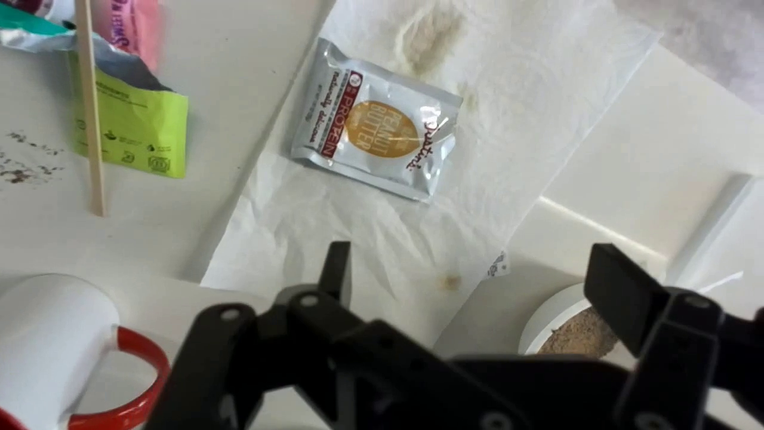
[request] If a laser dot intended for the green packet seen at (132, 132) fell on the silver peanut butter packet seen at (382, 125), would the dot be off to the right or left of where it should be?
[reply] right
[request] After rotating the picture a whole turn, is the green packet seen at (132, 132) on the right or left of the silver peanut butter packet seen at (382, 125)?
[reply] left
